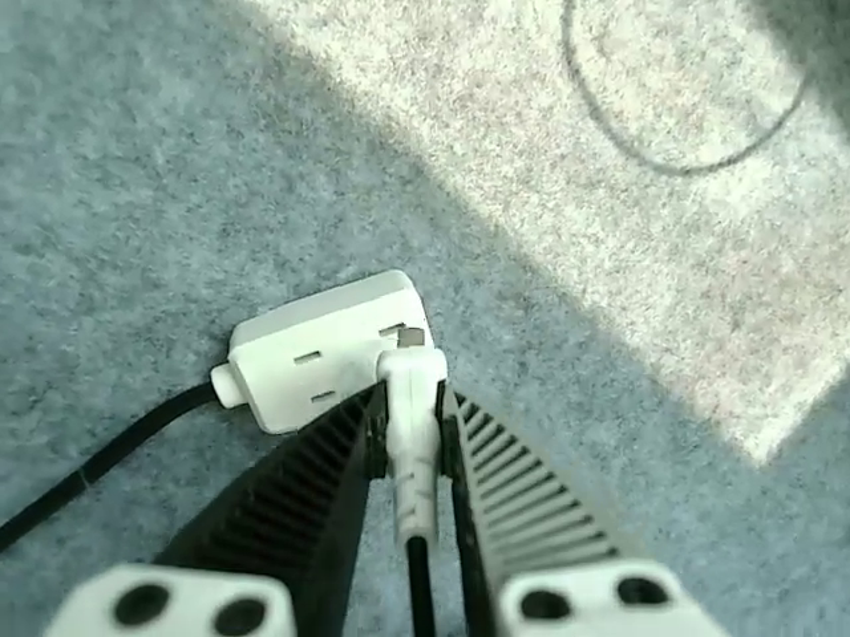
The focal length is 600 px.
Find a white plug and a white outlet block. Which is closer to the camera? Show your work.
White plug: at (412, 370), depth ≈ 12.8 cm
White outlet block: at (302, 357), depth ≈ 15.2 cm
Compare the depths: 12.8 < 15.2
Answer: white plug
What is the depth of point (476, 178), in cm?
16.9
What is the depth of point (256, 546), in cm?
8.4
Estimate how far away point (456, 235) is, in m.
0.172
